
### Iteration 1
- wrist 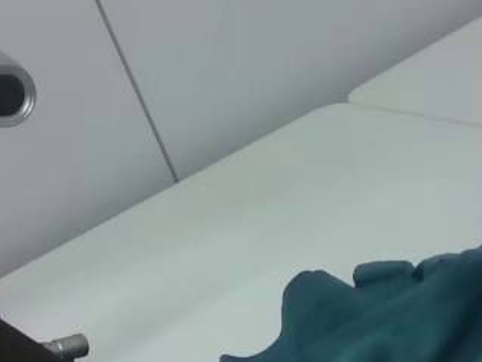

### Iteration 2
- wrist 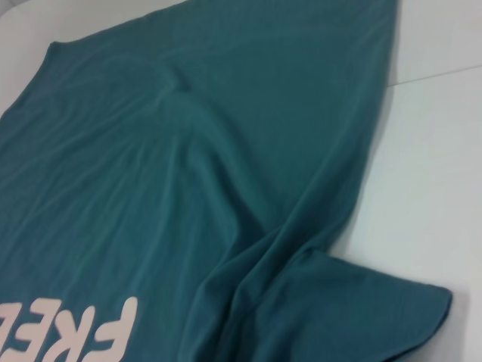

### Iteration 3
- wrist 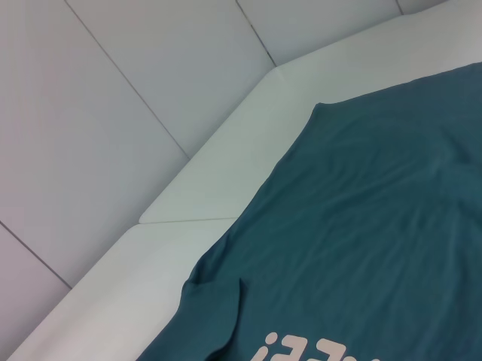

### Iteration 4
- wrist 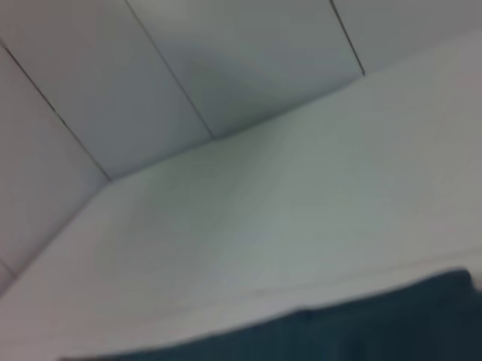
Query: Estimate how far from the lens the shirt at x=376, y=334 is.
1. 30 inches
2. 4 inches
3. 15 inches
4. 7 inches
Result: 3. 15 inches
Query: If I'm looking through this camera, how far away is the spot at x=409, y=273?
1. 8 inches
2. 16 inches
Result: 2. 16 inches
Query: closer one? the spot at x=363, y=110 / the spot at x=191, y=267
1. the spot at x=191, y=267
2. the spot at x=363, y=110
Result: 1. the spot at x=191, y=267
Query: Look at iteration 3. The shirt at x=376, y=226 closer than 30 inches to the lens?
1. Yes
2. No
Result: 1. Yes
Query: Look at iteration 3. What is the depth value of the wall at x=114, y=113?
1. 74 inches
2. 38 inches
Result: 2. 38 inches
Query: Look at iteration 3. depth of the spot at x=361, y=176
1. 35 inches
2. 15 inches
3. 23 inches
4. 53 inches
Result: 3. 23 inches
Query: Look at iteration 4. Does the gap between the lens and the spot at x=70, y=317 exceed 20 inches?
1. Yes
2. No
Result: 1. Yes
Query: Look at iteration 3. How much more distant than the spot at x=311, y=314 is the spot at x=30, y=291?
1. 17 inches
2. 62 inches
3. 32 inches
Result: 1. 17 inches
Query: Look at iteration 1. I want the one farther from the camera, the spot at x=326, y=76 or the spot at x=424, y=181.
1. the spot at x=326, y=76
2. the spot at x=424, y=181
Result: 1. the spot at x=326, y=76
